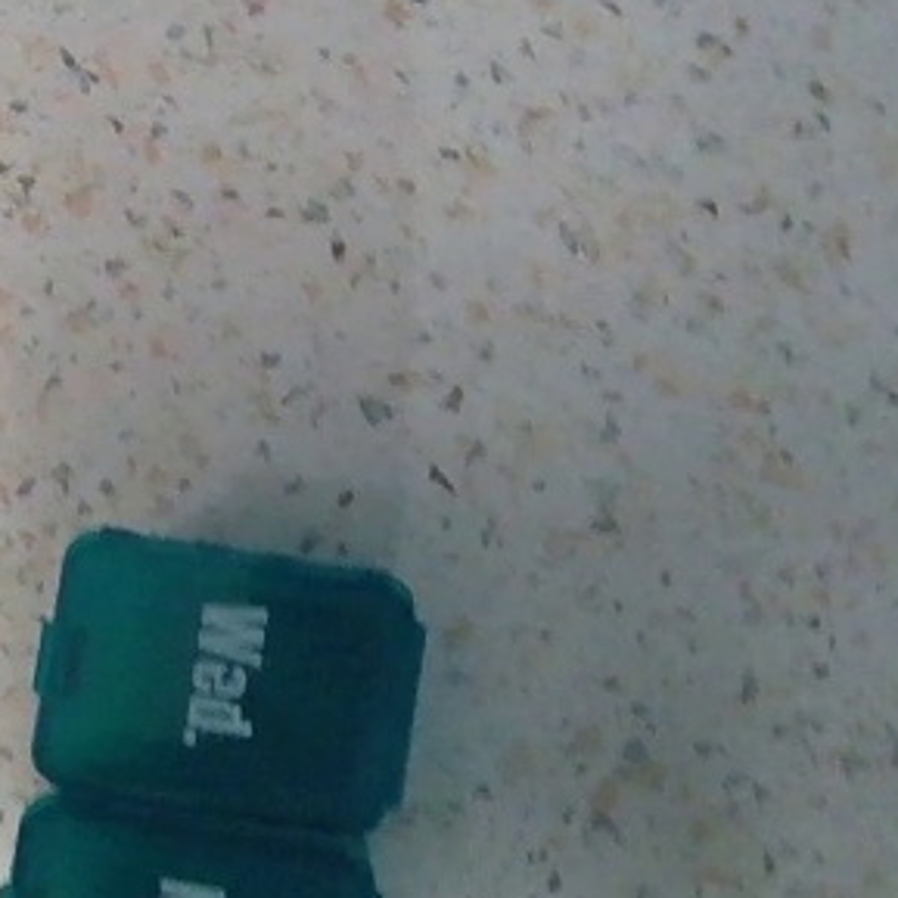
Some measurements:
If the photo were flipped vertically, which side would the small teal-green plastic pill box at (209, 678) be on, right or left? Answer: left
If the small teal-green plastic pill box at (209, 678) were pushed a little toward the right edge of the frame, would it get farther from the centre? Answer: no
